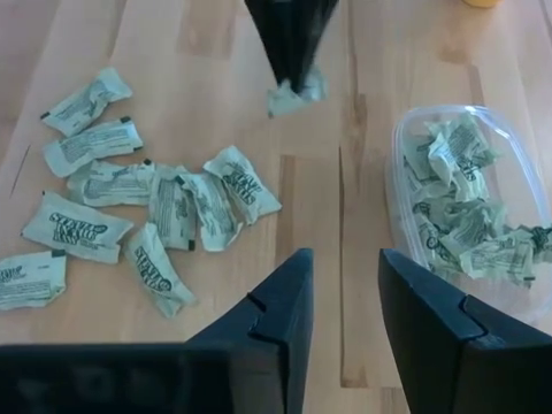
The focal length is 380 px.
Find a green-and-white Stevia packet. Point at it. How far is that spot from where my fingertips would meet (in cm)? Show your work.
Where the fingertips would meet: at (355, 270), depth ≈ 10.9 cm
Green-and-white Stevia packet: at (74, 229), depth ≈ 22.1 cm
Ahead = object depth − fingertip depth = 22.1 − 10.9 = 11.2 cm
Right of the fingertips ≈ -15.6 cm
Down from the fingertips ≈ -0.5 cm
Straight-line distance = √(ahead² + right² + down²) = √(11.2² + (-15.6)² + (-0.5)²) = 19.2 cm
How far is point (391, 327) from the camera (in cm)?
9.5
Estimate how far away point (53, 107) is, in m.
0.253
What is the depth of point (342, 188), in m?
0.271
